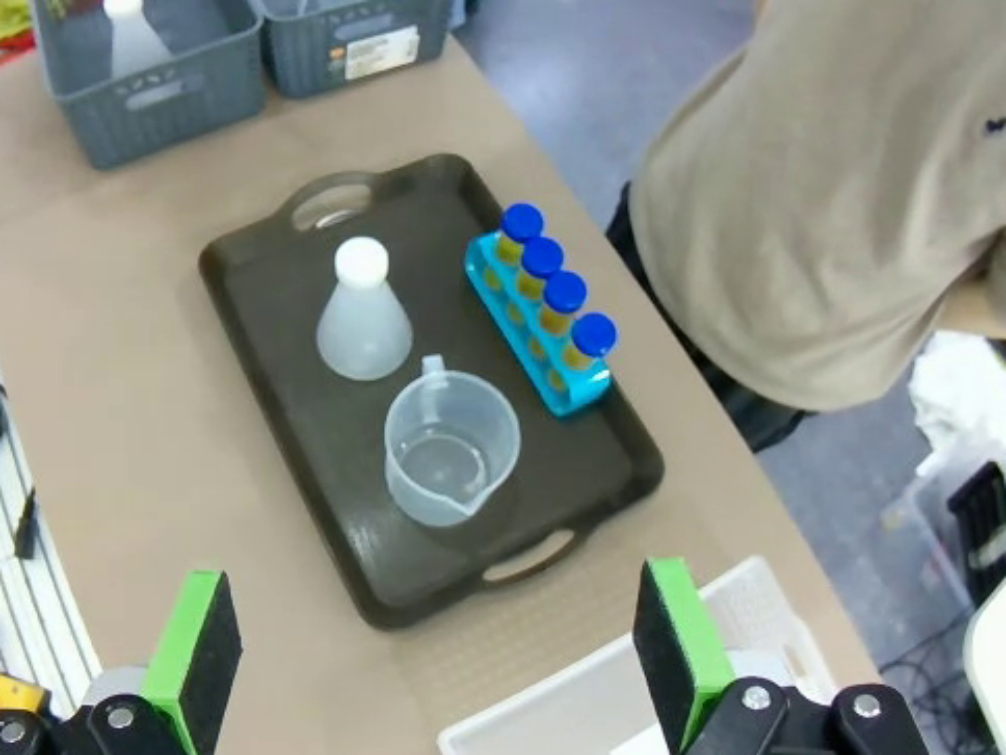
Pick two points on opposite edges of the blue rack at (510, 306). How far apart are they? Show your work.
Actual size ≈ 17.6 cm
Edges: (484, 235), (587, 403)
Apparent size = √((587 − 484)² + (403 − 235)²) = 197 px
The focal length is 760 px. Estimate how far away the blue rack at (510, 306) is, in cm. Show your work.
Depth = focal length × actual size ÷ apparent size = 760 × 17.6 ÷ 197 = 67.9 cm
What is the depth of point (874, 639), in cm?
144.2
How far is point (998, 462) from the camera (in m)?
1.365
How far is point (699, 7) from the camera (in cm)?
228.2
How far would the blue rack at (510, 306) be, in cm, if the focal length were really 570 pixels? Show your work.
Depth = focal length × actual size ÷ apparent size = 570 × 17.6 ÷ 197 = 50.9 cm
